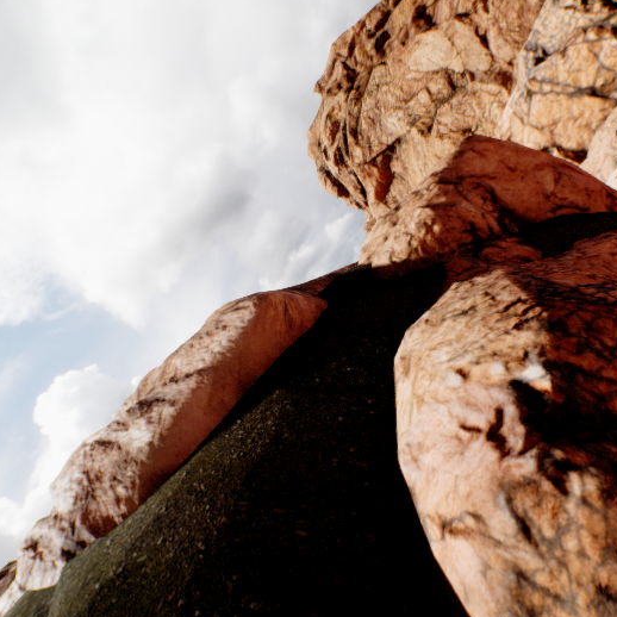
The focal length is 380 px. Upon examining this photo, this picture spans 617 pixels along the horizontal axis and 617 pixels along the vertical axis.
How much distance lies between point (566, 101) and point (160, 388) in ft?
87.5

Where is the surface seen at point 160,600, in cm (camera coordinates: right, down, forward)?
(-134, 265, 327)

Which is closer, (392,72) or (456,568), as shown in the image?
(456,568)

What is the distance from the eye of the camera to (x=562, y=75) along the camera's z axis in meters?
21.9

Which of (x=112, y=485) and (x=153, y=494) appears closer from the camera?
(x=153, y=494)

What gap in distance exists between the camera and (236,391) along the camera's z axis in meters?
5.95

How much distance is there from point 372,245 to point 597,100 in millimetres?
20914

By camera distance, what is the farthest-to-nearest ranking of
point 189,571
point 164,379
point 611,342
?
point 164,379
point 189,571
point 611,342

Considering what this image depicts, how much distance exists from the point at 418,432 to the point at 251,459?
2.05 m

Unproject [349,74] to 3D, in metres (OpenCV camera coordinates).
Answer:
(4.44, -24.79, 42.82)

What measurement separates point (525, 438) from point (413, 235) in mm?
5644

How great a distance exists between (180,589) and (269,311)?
4418mm

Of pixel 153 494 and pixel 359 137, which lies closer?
pixel 153 494

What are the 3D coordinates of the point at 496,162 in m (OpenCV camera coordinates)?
(4.52, -3.46, 9.36)

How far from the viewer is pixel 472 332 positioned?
11.9ft

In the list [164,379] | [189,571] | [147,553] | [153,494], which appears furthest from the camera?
[164,379]

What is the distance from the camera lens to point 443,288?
6.32m

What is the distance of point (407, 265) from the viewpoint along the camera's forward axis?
7502mm

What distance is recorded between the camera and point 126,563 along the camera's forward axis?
12.8ft

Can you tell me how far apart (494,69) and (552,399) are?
121ft

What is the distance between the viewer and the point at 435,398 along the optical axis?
3509 mm

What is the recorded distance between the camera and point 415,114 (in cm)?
3540

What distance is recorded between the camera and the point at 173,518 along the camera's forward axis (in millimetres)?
4164
